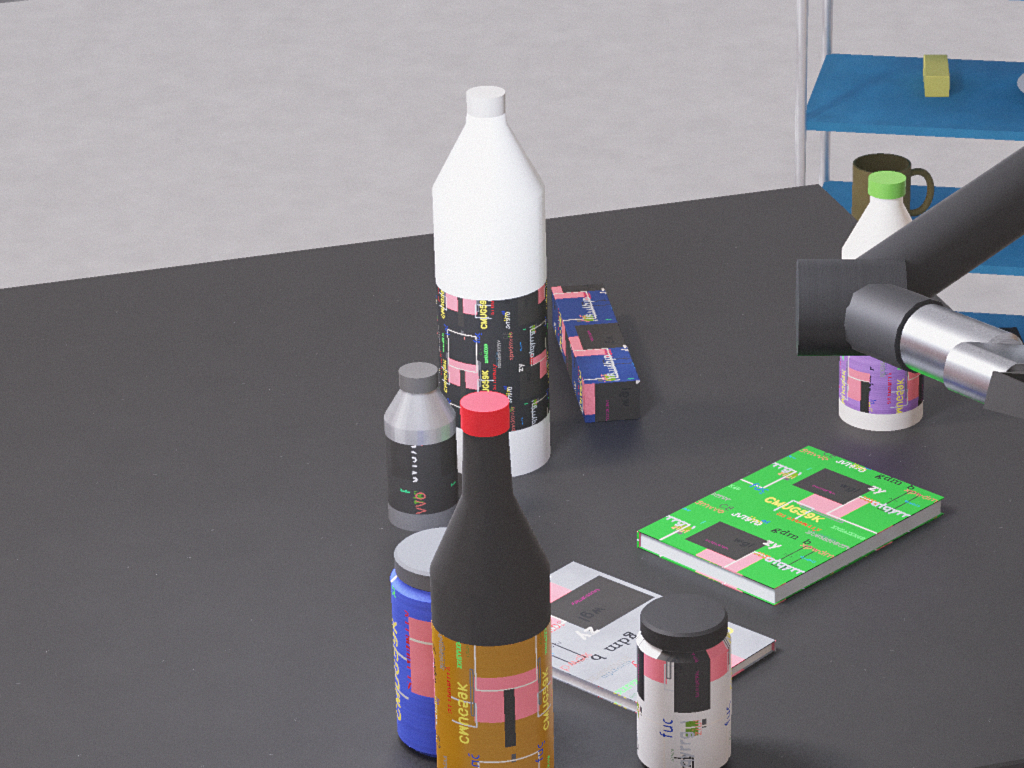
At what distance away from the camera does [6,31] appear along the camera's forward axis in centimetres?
645.4

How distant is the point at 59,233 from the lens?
5.42 m

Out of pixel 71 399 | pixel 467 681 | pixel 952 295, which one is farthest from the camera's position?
pixel 952 295

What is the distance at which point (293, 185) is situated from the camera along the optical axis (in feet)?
18.39

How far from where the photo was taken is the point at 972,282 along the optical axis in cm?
512.7

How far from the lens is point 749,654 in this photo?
2.22 m

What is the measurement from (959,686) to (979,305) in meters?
2.90

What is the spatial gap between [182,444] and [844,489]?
0.55 meters

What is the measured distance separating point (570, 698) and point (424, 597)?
17.6 cm

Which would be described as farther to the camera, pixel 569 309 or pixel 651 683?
pixel 569 309

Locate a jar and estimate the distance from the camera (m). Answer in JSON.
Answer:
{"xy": [684, 683], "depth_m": 2.054}

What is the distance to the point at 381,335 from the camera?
2774mm

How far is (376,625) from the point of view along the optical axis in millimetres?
2293

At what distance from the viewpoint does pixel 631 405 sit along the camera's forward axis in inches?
102.22

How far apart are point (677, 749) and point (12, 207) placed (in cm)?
364.7

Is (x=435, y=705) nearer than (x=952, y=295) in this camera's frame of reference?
Yes

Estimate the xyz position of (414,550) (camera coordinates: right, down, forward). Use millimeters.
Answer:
(-65, 111, 2091)

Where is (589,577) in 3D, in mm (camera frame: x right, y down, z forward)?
(58, 144, 2333)
